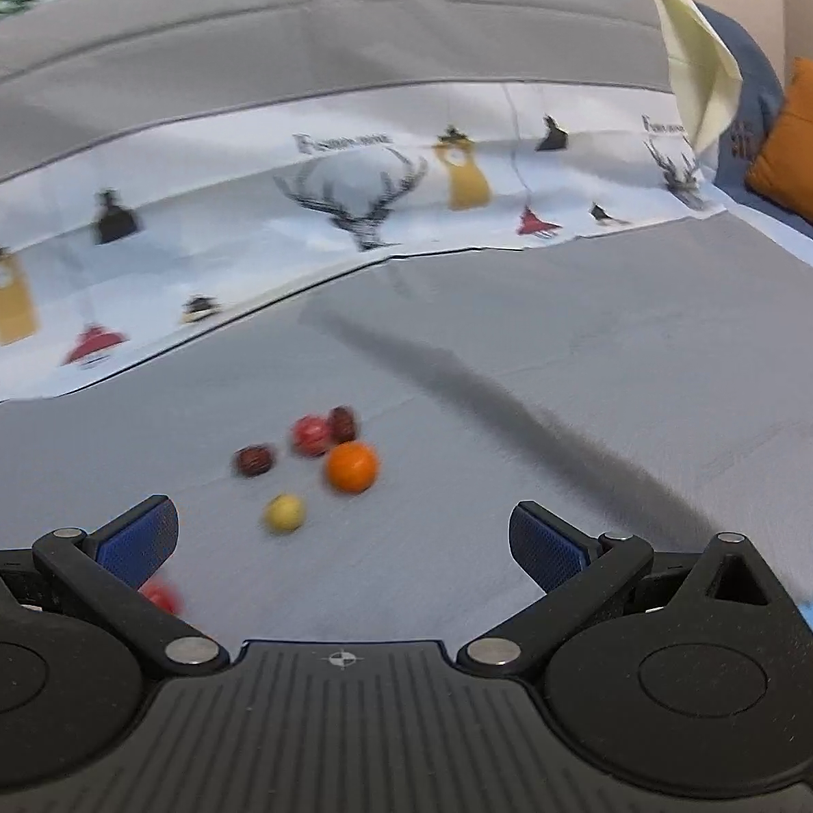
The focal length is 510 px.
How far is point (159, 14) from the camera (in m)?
0.457
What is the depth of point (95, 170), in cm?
49.4
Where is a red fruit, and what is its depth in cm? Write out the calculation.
Position in the image: (308, 431)
Edges: (311, 415), (311, 456)
Size in pixels = 456 - 415 = 41 px
Actual size ~ 3.1 cm
Distance from the camera = focal length * actual size / size in pixels = 510 * 3.1 / 41 = 38.6 cm
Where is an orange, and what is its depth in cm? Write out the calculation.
Position in the image: (350, 462)
Edges: (344, 491), (360, 441)
Size in pixels = sqrt((360 - 344)**2 + (491 - 441)**2) = 52 px
Actual size ~ 3.7 cm
Distance from the camera = focal length * actual size / size in pixels = 510 * 3.7 / 52 = 36.3 cm
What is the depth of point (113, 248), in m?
0.536
